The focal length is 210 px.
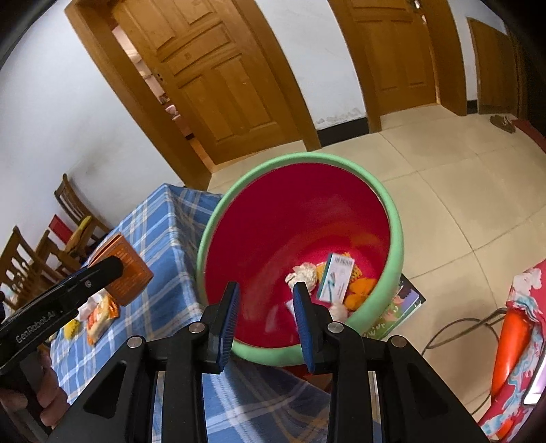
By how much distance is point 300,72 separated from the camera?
0.889 metres

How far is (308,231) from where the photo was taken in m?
0.377

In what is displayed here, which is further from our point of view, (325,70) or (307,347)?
(325,70)

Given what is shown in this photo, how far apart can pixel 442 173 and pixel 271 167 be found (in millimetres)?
1006

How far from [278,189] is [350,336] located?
0.854 ft

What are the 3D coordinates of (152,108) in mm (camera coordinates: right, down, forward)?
(-768, -833, 1068)

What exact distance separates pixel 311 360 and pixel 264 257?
1.029ft

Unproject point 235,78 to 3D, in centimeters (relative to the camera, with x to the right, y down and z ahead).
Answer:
(-21.4, -101.8, 110.7)

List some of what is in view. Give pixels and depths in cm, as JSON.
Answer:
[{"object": "white-blue carton", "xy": [336, 278], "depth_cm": 37.3}, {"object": "bin", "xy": [396, 218], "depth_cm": 15.9}]

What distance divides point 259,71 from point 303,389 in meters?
1.475

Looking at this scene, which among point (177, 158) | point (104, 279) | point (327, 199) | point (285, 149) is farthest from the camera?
point (285, 149)

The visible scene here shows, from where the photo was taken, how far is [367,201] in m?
0.227

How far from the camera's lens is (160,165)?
1307 millimetres

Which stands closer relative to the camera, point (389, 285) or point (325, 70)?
point (389, 285)

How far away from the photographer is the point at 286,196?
314 mm

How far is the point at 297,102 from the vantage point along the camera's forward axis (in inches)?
40.54

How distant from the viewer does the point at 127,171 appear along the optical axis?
130.4 cm

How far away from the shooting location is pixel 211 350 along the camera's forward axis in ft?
0.219
